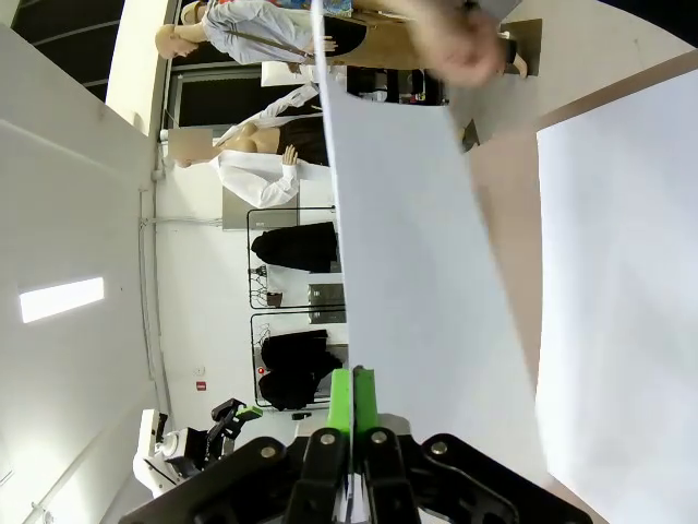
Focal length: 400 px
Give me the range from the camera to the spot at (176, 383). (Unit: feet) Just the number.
14.9

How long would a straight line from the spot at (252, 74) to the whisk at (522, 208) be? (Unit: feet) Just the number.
not in view

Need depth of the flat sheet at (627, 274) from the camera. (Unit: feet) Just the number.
0.7

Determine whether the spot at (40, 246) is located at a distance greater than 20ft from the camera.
no

